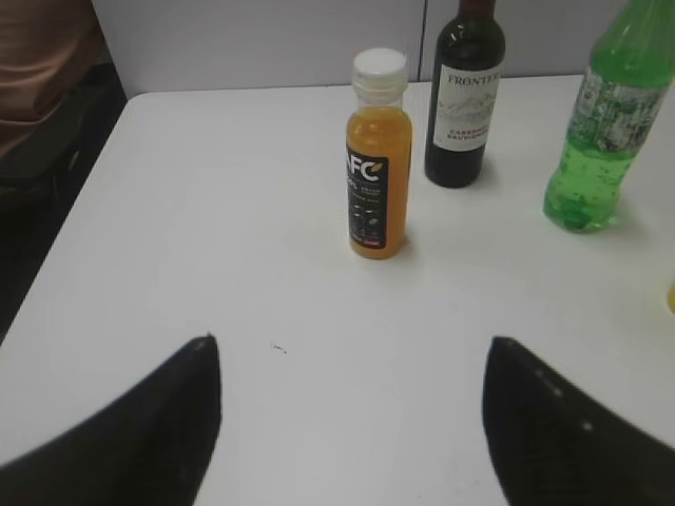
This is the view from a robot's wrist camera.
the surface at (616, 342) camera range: 41.2 centimetres
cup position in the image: Not in frame
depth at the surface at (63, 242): 49.3 centimetres
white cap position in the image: (380, 70)
